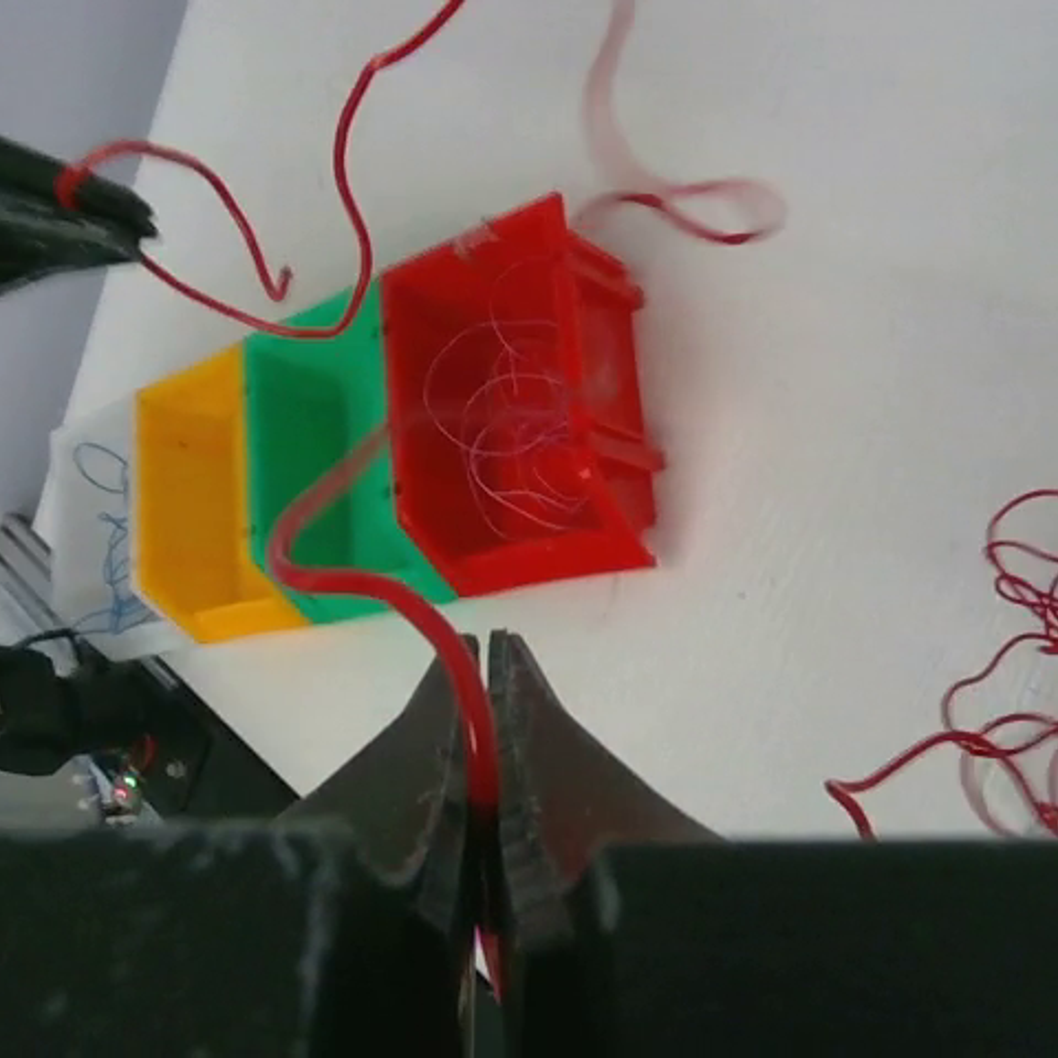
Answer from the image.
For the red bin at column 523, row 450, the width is 12.8 centimetres.
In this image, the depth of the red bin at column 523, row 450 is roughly 53.9 centimetres.
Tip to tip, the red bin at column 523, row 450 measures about 18.2 centimetres.
